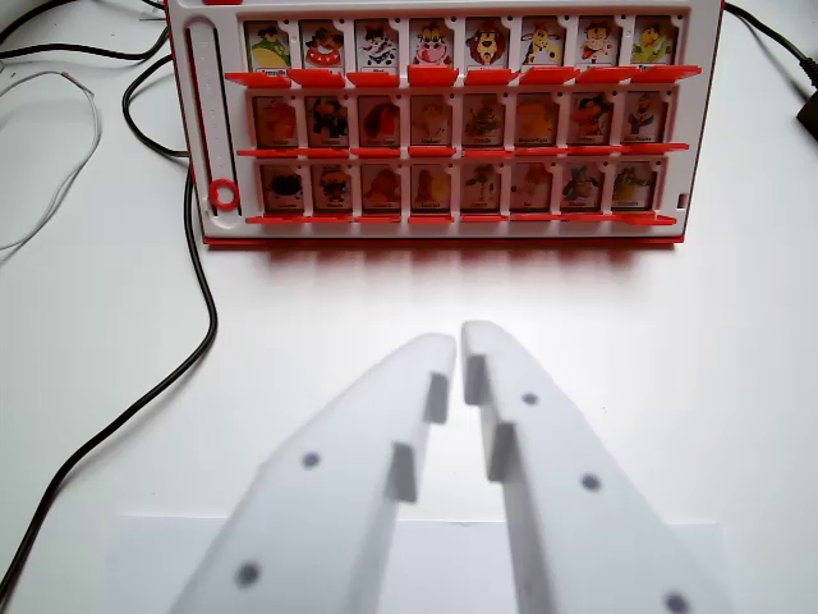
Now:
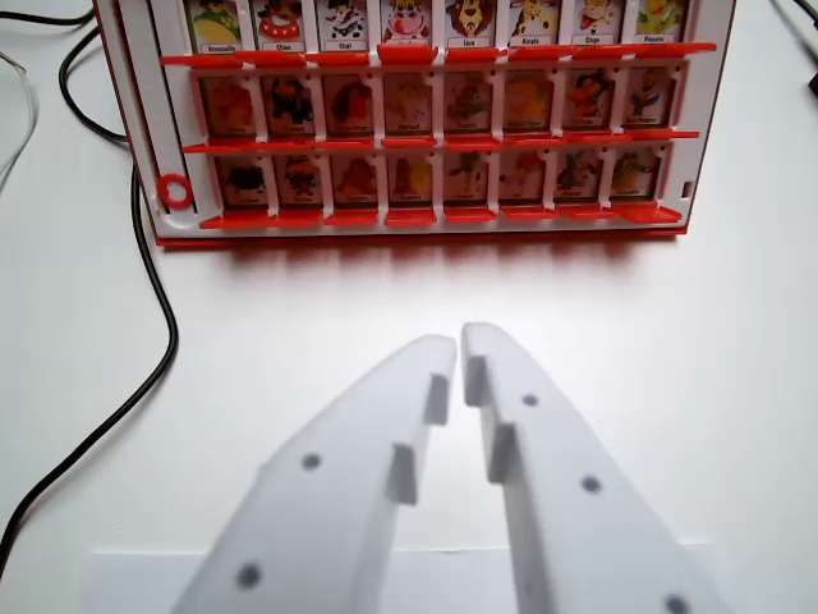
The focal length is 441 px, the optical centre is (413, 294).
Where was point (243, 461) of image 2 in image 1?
[271, 434]
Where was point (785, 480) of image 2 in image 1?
[788, 469]
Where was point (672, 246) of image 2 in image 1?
[671, 253]
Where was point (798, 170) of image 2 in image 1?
[789, 190]
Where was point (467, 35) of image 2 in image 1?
[483, 63]
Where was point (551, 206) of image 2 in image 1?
[557, 213]
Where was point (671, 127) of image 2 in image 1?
[665, 143]
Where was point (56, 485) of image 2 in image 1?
[97, 451]
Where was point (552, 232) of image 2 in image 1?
[559, 238]
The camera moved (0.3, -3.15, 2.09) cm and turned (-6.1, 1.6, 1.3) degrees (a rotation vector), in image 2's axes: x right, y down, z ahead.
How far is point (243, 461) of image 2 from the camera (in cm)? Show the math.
In image 1: (271, 434)
Lens distortion: small
Without the rotation = (271, 434) rotated by (6.1, -1.6, -1.3) degrees = (264, 388)
Disparity in y = 388 − 461 = -73 px
Pixels from centre = 388 − 294 = 94 px
Depth = (focal length × move down − pixels from centre × move ahead) / disparity = (441 × (-3.15) − 94 × 2.09) / (-73) = (-1389.15 − 196.46) / (-73) = -1585.61 / (-73) = 21.7 cm
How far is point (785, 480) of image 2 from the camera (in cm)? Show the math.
In image 1: (788, 469)
Lens distortion: small
Without the rotation = (788, 469) rotated by (6.1, -1.6, -1.3) degrees = (758, 406)
Disparity in y = 406 − 480 = -74 px
Pixels from centre = 406 − 294 = 112 px
Depth = (focal length × move down − pixels from centre × move ahead) / disparity = (441 × (-3.15) − 112 × 2.09) / (-74) = (-1389.15 − 234.08) / (-74) = -1623.23 / (-74) = 21.9 cm
